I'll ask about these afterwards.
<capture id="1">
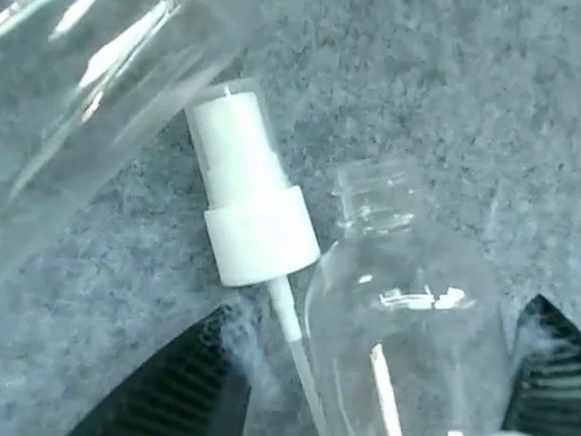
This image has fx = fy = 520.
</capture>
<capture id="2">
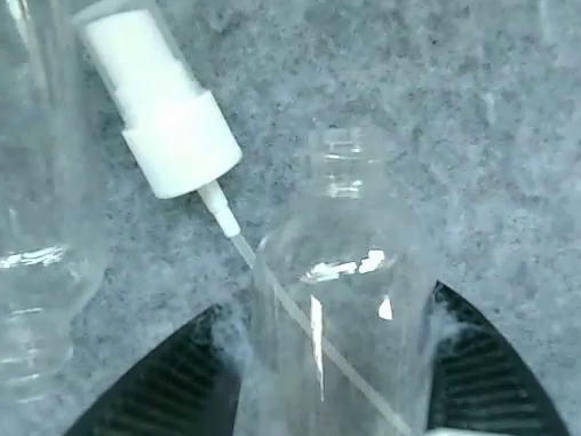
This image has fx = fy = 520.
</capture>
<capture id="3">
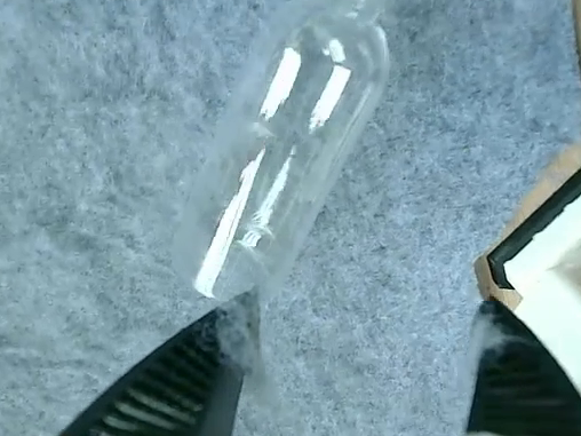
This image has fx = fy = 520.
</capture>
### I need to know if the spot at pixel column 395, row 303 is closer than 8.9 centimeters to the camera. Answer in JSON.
{"answer": false}

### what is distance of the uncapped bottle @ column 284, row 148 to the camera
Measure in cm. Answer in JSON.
{"answer_cm": 18.6}

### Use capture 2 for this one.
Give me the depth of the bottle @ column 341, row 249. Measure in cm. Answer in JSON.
{"answer_cm": 12.6}

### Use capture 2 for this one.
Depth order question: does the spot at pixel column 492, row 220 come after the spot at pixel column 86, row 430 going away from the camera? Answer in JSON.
{"answer": true}

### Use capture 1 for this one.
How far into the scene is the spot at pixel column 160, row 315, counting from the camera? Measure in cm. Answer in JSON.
{"answer_cm": 12.3}

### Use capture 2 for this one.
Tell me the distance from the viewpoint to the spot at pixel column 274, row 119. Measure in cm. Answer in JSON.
{"answer_cm": 12.9}

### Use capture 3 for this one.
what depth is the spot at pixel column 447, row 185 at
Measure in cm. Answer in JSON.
{"answer_cm": 19.5}

